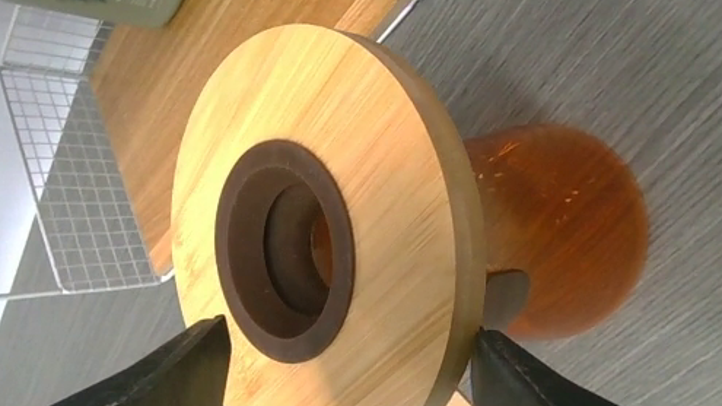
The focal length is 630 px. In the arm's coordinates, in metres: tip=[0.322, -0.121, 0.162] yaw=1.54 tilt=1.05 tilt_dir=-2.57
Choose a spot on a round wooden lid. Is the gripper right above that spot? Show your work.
Round wooden lid: pixel (311, 88)
Where the gripper would land: (361, 335)
Offset right in the image ≈ -0.016 m
Offset up in the image ≈ 0.061 m
Image right, in the arm's axes = (cos(yaw), sin(yaw)) = (cos(1.54), sin(1.54)) = (0.031, 1.000)
Image up, in the arm's axes = (-sin(yaw), cos(yaw)) = (-1.000, 0.031)
Move = offset right * image right + offset up * image up = -0.016 * (0.031, 1.000) + 0.061 * (-1.000, 0.031) = (-0.061, -0.014) m
Goal = tip + move = (0.322, -0.121) + (-0.061, -0.014) = (0.261, -0.135) m
Distance to move = sqrt((-0.061)^2 + (-0.014)^2) = 0.063 m
Lined up (within 0.02 m)? 0.063 >= 0.02, so no
